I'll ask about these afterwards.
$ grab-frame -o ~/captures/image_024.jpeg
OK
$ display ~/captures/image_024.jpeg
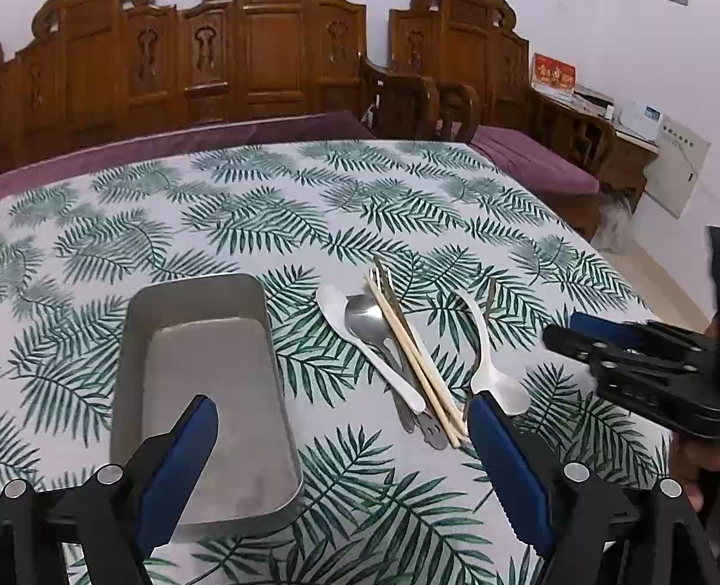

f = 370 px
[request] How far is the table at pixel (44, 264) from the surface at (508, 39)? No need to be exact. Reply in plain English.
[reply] roughly 71 in
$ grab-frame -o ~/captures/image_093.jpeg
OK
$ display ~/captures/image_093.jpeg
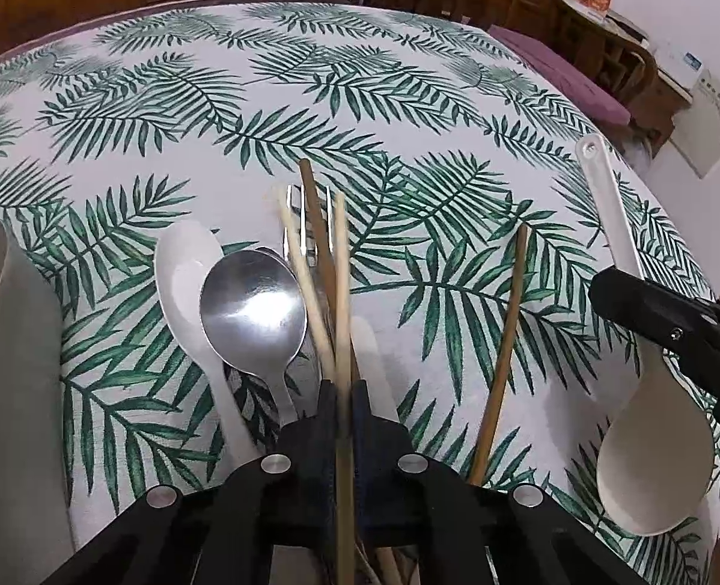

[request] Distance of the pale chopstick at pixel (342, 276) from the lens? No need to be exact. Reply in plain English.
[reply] 6 in or so.
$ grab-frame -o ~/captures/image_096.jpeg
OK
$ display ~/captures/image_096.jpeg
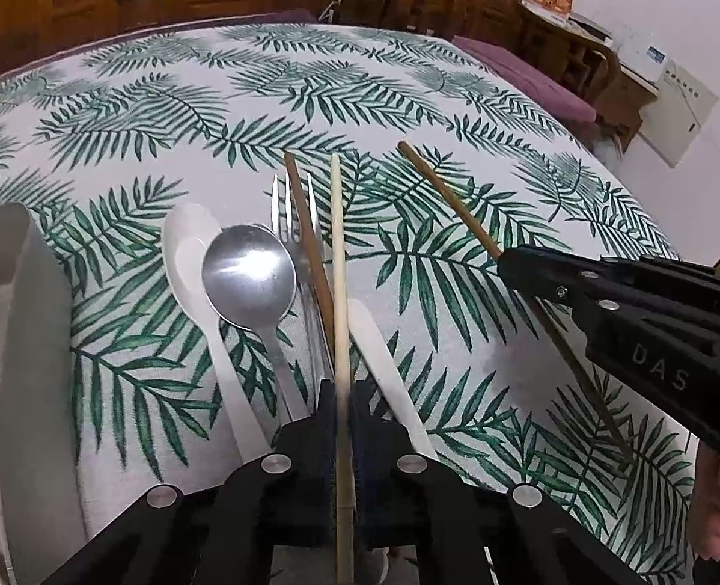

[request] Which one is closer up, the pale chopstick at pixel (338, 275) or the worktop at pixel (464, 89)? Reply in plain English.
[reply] The pale chopstick is in front.
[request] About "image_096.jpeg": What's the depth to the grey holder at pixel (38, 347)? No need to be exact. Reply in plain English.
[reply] Approximately 4 in.
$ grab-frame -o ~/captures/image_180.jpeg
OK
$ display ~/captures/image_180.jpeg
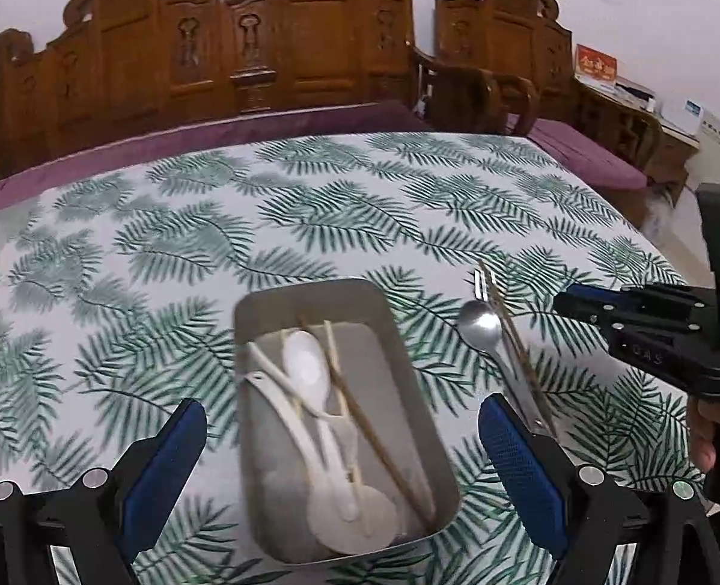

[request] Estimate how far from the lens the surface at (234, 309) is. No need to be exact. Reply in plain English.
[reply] Its depth is about 11 in.
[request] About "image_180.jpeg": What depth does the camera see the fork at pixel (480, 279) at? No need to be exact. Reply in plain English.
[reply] I'd say 16 in.
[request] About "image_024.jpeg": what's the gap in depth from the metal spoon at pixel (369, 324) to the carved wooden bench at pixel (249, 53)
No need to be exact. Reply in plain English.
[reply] The carved wooden bench at pixel (249, 53) sits 29 in further back.
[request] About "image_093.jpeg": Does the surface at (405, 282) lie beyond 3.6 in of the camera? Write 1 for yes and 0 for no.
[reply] 1
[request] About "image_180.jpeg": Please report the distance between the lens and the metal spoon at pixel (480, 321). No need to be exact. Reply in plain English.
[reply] Its depth is about 13 in.
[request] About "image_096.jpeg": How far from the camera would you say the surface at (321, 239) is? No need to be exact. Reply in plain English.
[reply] About 8 in.
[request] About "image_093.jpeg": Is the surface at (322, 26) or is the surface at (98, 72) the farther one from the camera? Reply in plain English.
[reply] My answer is the surface at (322, 26).
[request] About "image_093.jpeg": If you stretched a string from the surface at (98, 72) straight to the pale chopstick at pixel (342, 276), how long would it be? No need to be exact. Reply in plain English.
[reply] I'd say 14 in.
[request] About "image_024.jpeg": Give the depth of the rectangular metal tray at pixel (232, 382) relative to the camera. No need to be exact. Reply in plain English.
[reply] 11 in.
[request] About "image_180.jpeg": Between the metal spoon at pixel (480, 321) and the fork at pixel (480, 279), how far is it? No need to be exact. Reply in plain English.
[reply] Around 3 in, point to point.
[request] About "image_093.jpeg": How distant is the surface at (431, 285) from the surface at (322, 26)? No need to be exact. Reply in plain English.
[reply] It's about 15 in.
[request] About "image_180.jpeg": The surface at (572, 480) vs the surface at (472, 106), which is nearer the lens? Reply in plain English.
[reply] The surface at (572, 480) is closer to the camera.
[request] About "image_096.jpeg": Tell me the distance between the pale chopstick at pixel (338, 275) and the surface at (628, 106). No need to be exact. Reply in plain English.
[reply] I get 67 in.
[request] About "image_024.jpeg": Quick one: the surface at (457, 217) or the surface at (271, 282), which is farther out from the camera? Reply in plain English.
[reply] The surface at (457, 217) is further.
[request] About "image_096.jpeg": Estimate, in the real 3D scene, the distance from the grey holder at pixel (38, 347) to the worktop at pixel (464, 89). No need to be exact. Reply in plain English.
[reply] 19 in or so.
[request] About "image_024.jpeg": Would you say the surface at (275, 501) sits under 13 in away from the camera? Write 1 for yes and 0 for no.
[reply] 1
